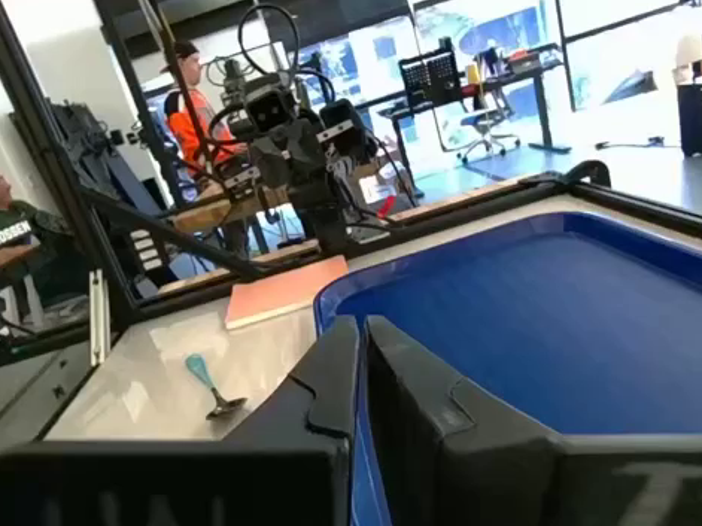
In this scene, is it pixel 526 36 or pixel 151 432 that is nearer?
pixel 151 432

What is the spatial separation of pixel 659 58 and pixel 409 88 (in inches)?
87.49

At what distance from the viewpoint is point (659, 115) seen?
13.759 ft

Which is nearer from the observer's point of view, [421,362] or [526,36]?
[421,362]

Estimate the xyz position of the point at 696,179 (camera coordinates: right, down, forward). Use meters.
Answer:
(2.073, -0.501, 3.012)

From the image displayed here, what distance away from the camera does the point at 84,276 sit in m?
0.820

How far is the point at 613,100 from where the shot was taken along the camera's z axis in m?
4.527

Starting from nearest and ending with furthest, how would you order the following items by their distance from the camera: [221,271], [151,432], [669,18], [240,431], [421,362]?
1. [240,431]
2. [421,362]
3. [151,432]
4. [221,271]
5. [669,18]

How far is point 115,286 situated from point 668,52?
5181mm

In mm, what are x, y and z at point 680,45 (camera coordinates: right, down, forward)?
(2708, -1792, 4118)

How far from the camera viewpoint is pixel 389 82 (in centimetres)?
446.2

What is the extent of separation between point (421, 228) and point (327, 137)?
0.243m

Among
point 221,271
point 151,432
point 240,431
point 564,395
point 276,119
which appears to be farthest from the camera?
point 221,271

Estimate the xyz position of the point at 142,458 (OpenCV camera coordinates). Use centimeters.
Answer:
(-1.5, 1.4, 3.4)

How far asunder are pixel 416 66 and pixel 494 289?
14.006 ft

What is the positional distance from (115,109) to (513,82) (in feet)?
11.262

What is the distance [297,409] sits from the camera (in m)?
0.065

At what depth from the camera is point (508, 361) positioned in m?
0.408

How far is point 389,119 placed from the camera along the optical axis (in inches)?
178.95

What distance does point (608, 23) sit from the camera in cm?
434.6

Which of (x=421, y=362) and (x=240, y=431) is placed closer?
(x=240, y=431)

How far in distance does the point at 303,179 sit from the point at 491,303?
34.0 centimetres

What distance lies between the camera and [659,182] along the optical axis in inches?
123.51
